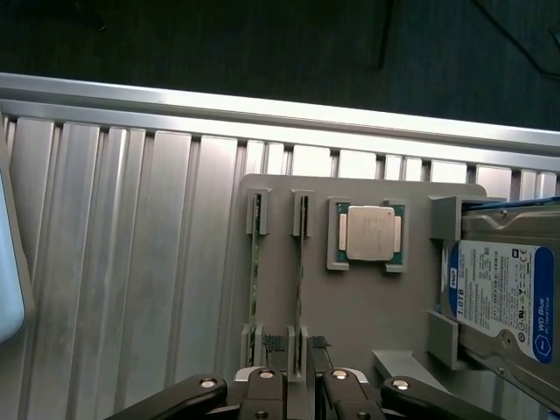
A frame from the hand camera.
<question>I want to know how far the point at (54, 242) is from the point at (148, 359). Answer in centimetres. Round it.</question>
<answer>About 13 cm</answer>
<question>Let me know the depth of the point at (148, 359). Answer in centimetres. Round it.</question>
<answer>About 29 cm</answer>
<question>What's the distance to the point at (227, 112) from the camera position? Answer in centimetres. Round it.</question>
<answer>About 30 cm</answer>
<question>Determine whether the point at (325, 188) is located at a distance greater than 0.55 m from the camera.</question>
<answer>Nope</answer>
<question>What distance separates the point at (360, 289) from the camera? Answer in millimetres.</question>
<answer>About 284 mm</answer>
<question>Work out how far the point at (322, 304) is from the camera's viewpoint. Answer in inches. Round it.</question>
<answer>About 11 in</answer>
